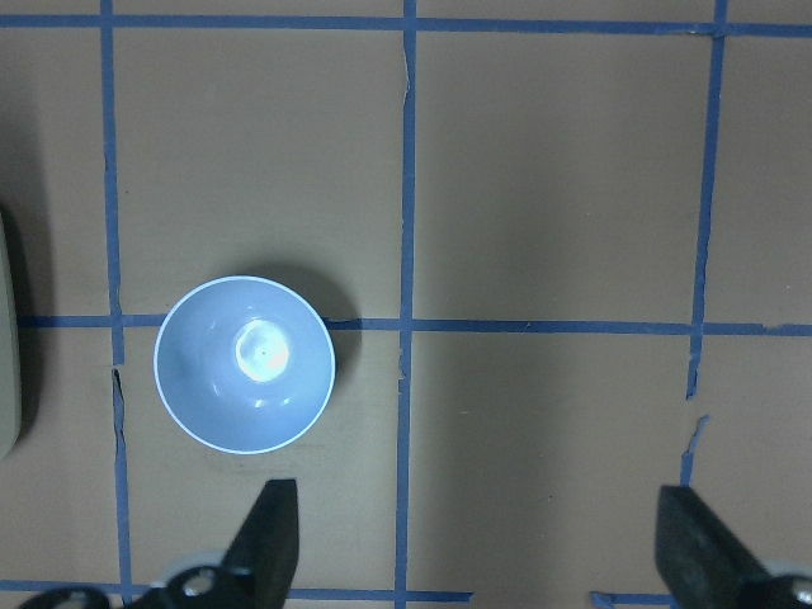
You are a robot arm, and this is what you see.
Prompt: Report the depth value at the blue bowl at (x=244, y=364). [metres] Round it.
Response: 0.49 m.

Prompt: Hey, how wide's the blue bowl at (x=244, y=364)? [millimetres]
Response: 134 mm.

